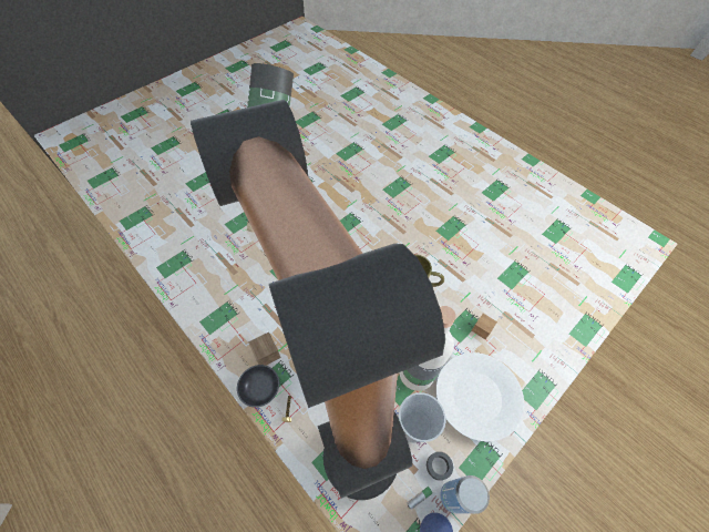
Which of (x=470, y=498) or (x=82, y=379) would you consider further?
(x=82, y=379)

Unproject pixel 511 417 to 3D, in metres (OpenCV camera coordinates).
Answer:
(0.317, 0.306, 0.801)

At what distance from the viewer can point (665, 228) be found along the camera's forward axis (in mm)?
1899

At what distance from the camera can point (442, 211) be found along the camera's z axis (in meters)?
1.101

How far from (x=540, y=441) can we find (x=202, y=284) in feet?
4.100

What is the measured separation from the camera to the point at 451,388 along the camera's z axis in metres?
0.838

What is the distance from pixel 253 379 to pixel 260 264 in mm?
294

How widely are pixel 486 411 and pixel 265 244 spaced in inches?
25.29

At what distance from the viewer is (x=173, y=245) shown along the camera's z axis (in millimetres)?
1028

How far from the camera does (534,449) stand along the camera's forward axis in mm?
1379

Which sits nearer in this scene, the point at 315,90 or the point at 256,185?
the point at 256,185

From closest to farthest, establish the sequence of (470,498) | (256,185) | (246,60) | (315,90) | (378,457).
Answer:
1. (256,185)
2. (378,457)
3. (470,498)
4. (315,90)
5. (246,60)

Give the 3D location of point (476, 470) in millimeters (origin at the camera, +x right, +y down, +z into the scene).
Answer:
(236, 394, 762)

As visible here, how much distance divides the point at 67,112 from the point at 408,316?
1459mm

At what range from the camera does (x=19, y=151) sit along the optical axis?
211.7cm

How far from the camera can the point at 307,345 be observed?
286mm

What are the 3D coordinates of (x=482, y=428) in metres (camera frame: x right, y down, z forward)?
(0.257, 0.326, 0.793)

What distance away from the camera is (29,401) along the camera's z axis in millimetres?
1440

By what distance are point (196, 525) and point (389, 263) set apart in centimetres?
134.8

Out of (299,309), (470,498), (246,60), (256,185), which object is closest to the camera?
(299,309)

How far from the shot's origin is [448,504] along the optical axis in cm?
69.2

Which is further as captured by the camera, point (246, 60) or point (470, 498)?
point (246, 60)

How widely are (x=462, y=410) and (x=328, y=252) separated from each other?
615 mm
